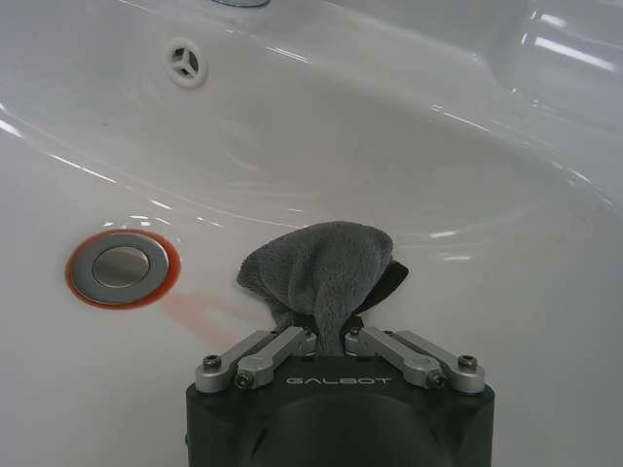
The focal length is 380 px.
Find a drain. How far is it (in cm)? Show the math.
Pixel: (121, 268)
Edge pixels: (67, 268), (178, 268)
Apparent size = 178 − 67 = 111 px
True size ≈ 7.1 cm
Distance = focal length × true size / apparent size = 380 × 7.1 / 111 = 24.3 cm
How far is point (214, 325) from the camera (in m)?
0.240
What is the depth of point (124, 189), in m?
0.276
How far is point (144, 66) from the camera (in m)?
0.243
